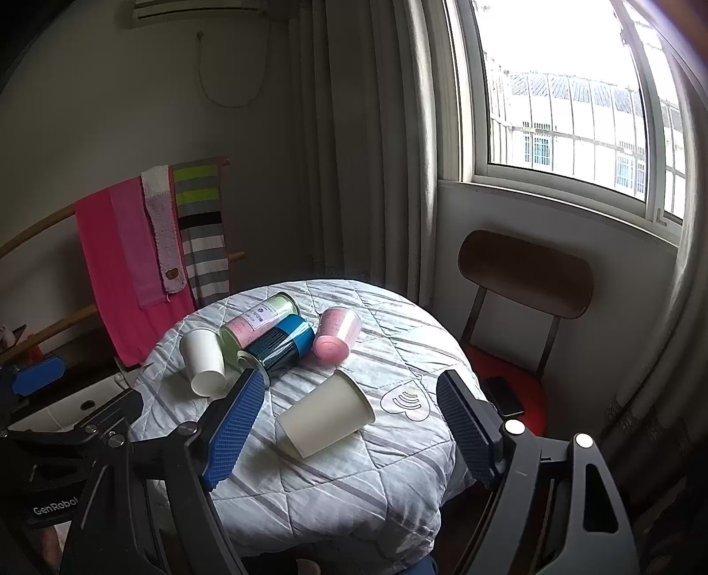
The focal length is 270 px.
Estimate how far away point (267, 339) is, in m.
0.367
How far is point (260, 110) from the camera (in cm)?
126.8
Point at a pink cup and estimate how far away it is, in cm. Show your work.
Position in the image: (340, 324)
Endpoints: (329, 363), (345, 308)
Size in the image = √((345 - 329)² + (363 - 308)²) = 57 px
Real size ≈ 9.0 cm
Distance from the camera = focal length × real size / size in the image = 270 × 9.0 / 57 = 42.6 cm
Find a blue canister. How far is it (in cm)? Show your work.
Position in the image: (286, 342)
Endpoints: (266, 332), (292, 366)
Size in the image = √((292 - 266)² + (366 - 332)²) = 43 px
Real size ≈ 6.1 cm
Distance from the camera = focal length × real size / size in the image = 270 × 6.1 / 43 = 38.3 cm
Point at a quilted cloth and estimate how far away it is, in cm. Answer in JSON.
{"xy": [359, 507], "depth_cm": 21.0}
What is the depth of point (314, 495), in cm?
21.9
